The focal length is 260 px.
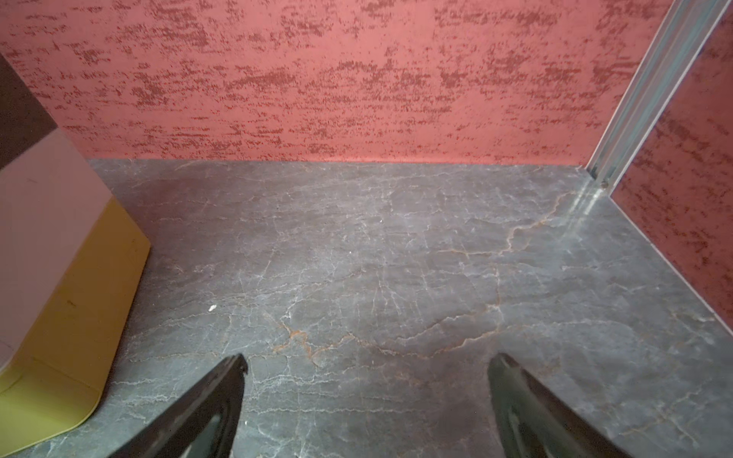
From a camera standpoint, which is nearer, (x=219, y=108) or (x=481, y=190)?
(x=481, y=190)

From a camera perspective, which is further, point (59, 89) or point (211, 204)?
point (59, 89)

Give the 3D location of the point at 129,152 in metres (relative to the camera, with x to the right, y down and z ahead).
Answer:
(-0.501, -0.142, 0.552)

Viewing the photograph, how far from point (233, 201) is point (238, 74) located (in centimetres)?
19.6

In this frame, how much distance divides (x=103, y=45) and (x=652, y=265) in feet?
2.615

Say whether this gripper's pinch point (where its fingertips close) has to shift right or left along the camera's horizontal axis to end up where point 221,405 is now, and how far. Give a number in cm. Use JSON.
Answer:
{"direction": "left", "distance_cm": 4.6}

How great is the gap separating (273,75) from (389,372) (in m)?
0.423

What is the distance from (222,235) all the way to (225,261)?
0.048 metres

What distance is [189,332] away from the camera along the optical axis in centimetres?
24.0

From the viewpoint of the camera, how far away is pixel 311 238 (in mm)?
320

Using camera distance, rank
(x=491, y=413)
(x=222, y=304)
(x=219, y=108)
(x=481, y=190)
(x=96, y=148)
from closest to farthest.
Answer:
(x=491, y=413) < (x=222, y=304) < (x=481, y=190) < (x=219, y=108) < (x=96, y=148)

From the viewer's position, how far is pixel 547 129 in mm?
401

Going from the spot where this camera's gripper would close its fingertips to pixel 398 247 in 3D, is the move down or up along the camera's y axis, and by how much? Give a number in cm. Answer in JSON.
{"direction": "up", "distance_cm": 2.5}

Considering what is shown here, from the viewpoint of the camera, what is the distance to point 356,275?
27.4cm

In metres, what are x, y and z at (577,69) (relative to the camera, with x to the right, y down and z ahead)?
(0.294, -0.196, 0.350)

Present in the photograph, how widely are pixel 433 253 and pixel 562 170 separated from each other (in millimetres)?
265

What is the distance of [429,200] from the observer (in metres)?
0.357

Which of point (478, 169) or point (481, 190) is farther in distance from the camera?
point (478, 169)

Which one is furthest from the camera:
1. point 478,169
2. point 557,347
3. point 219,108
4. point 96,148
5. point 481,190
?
point 96,148

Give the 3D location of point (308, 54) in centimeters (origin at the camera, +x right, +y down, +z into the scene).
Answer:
(-8.0, -23.6, 38.4)

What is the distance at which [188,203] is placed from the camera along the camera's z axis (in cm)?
39.3

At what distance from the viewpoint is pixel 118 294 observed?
247 millimetres

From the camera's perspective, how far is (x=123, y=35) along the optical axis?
1.329 ft

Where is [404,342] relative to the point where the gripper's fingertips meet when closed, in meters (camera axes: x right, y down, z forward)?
(0.036, 0.044, 0.125)

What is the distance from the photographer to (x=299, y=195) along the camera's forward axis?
0.389 m

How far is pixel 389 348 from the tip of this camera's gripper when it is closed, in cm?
13.3

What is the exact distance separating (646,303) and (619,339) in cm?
5.3
